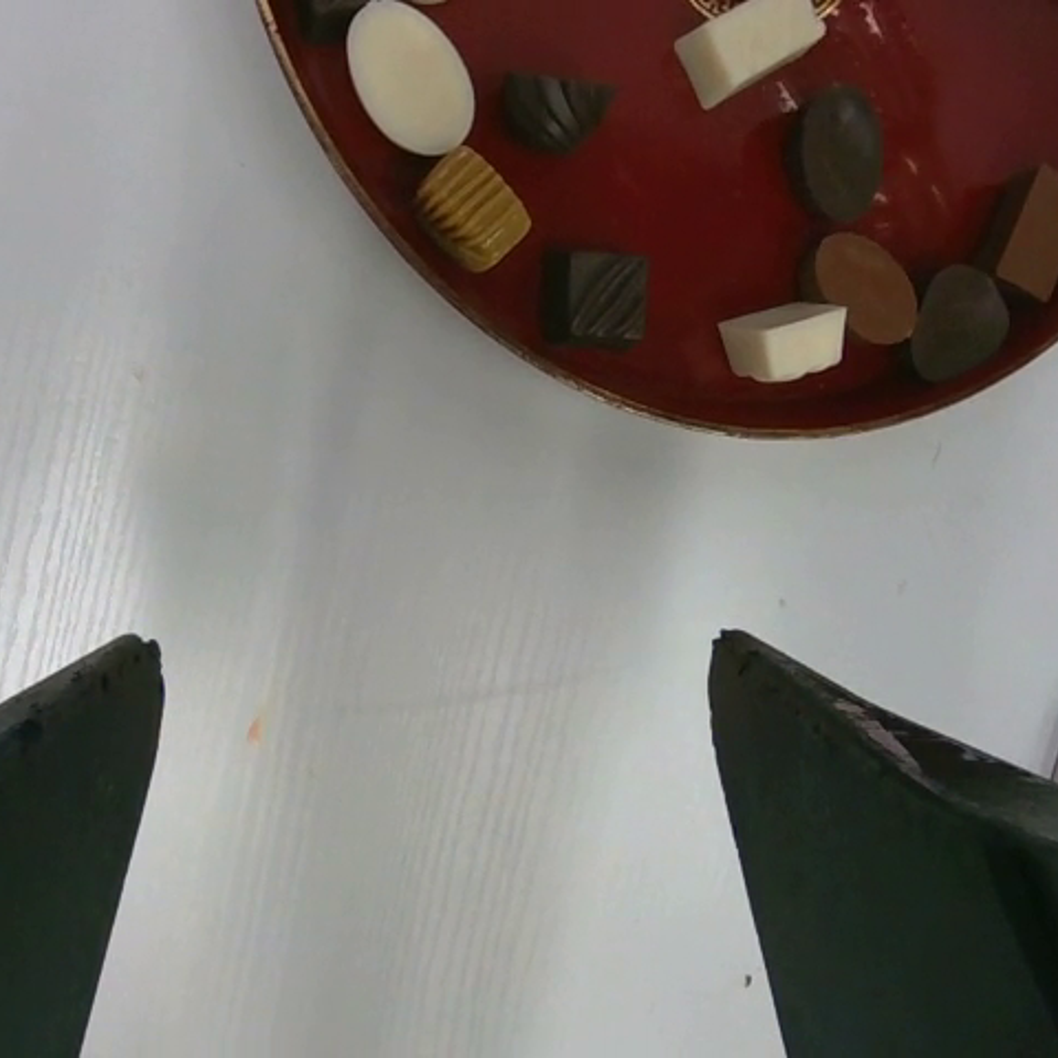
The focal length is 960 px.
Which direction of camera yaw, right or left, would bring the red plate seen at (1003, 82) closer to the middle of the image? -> right
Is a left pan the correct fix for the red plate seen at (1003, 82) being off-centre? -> no
